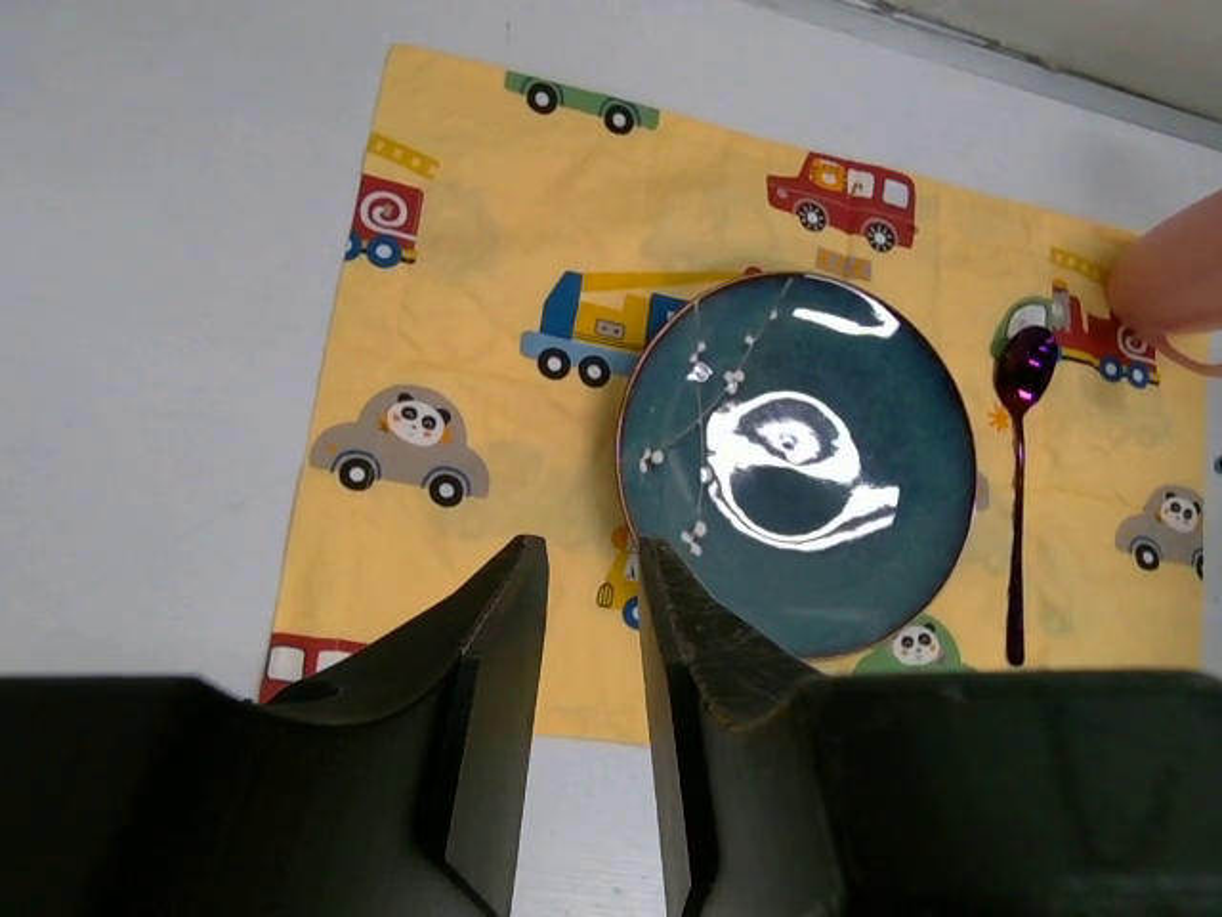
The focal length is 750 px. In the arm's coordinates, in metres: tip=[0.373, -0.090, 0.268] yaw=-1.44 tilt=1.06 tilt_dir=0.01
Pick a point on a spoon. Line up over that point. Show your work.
Spoon: at (1024, 367)
Going straight down, the gripper lands at: (505, 575)
Error right in the picture ≈ 0.308 m
Error up in the picture ≈ 0.124 m
Picture right, in the arm's axes = (cos(yaw), sin(yaw)) = (cos(-1.44), sin(-1.44)) = (0.130, -0.991)
Picture up, in the arm's axes = (-sin(yaw), cos(yaw)) = (0.991, 0.130)
Move = error right * picture right + error up * picture up = 0.308 * (0.130, -0.991) + 0.124 * (0.991, 0.130) = (0.163, -0.289) m
Goal = tip + move = (0.373, -0.090) + (0.163, -0.289) = (0.536, -0.379) m
Distance to move = sqrt(0.163^2 + (-0.289)^2) = 0.332 m
Lined up already (within 0.02 m)? 0.332 >= 0.02, so no
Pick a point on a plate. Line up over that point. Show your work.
Plate: at (795, 449)
Going straight down, the gripper lands at: (505, 575)
Error right in the picture ≈ 0.162 m
Error up in the picture ≈ 0.071 m
Picture right, in the arm's axes = (cos(yaw), sin(yaw)) = (cos(-1.44), sin(-1.44)) = (0.130, -0.991)
Picture up, in the arm's axes = (-sin(yaw), cos(yaw)) = (0.991, 0.130)
Move = error right * picture right + error up * picture up = 0.162 * (0.130, -0.991) + 0.071 * (0.991, 0.130) = (0.091, -0.151) m
Goal = tip + move = (0.373, -0.090) + (0.091, -0.151) = (0.464, -0.241) m
Distance to move = sqrt(0.091^2 + (-0.151)^2) = 0.176 m
Lined up already (within 0.02 m)? 0.176 >= 0.02, so no
